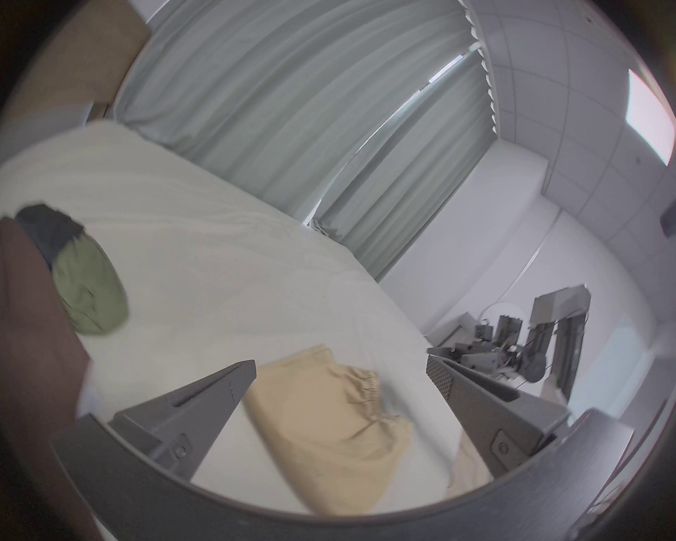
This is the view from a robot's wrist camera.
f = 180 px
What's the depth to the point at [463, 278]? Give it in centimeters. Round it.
About 184 cm

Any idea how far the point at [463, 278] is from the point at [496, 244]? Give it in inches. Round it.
About 22 in

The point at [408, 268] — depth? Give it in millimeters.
About 2142 mm

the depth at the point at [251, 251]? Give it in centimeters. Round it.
About 51 cm

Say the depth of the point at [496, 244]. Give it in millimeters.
About 1665 mm

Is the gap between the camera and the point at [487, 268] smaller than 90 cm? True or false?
False

